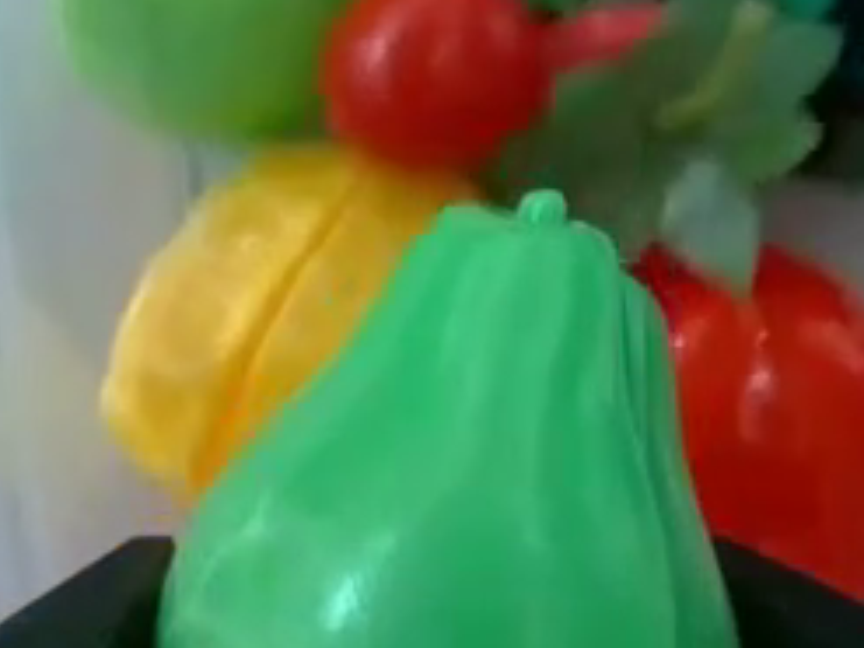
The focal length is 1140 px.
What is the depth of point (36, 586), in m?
0.17
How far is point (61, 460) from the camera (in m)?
0.18
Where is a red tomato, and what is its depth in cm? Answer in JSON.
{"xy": [435, 75], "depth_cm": 12.6}
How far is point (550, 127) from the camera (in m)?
0.13
